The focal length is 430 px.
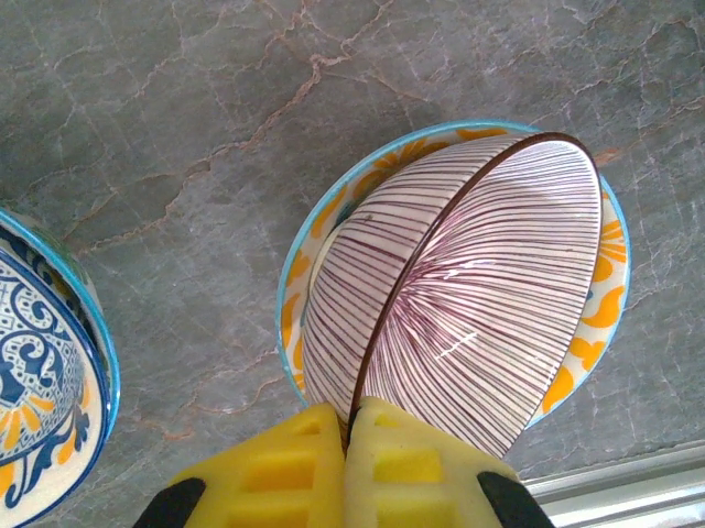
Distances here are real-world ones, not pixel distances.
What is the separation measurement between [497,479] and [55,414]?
0.152 m

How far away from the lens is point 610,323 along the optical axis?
15.2 cm

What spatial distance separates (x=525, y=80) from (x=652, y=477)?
0.879ft

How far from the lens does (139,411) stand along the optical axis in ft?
0.657

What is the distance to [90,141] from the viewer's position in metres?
0.155

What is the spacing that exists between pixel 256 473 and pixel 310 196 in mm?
122

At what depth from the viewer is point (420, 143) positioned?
11.8 centimetres

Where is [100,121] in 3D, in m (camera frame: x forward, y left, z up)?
(0.153, 0.088, 0.051)

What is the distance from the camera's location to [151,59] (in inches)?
5.82

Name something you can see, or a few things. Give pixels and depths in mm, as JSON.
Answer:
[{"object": "tilted purple-striped ceramic bowl", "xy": [474, 319], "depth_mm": 152}, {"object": "blue-and-white patterned bowl", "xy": [44, 374], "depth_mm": 158}]

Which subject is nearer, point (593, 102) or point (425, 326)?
point (425, 326)

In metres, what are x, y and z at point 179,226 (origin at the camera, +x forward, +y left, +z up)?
(0.171, 0.066, 0.015)

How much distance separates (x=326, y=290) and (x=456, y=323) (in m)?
0.070

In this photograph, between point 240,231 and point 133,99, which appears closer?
point 133,99

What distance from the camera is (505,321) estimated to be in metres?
0.151

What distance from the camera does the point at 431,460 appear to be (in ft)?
0.229

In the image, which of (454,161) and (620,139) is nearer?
(454,161)

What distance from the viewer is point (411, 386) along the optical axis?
0.148 m
